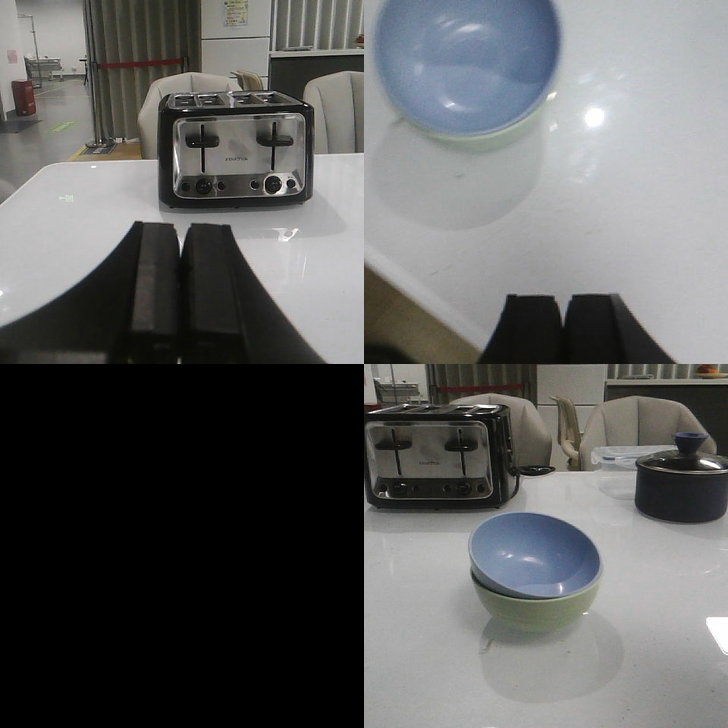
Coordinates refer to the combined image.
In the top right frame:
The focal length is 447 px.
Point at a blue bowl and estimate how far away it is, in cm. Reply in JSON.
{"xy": [467, 62], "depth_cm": 39.7}
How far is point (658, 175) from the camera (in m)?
0.376
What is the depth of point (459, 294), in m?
0.334
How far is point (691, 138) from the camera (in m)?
0.390
